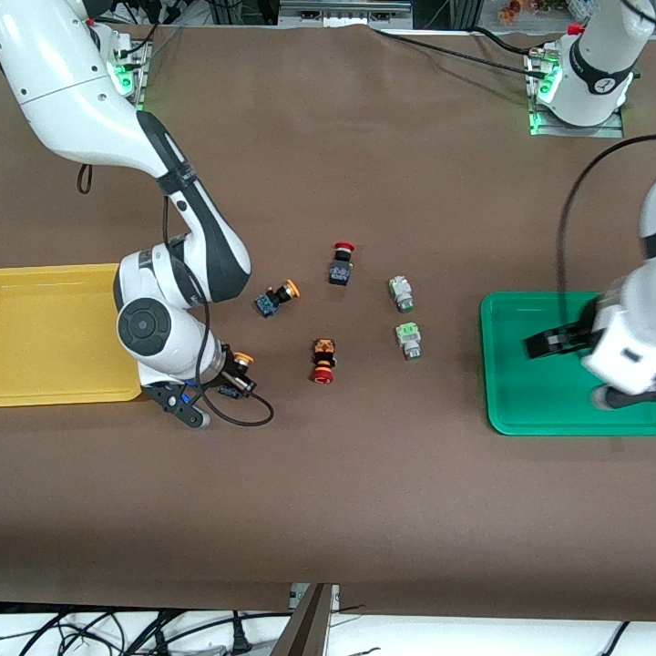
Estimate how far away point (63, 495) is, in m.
1.01
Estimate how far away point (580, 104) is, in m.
1.21
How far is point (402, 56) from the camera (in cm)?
128.2
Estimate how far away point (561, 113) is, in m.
1.25
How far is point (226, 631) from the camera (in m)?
0.95
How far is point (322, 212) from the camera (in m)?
1.19
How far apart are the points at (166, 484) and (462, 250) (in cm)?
69.8
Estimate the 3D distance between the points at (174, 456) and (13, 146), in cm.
74.5
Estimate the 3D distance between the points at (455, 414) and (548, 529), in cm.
24.3
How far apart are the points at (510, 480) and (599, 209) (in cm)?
57.4
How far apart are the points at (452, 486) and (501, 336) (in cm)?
28.8
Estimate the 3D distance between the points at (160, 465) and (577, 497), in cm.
71.5
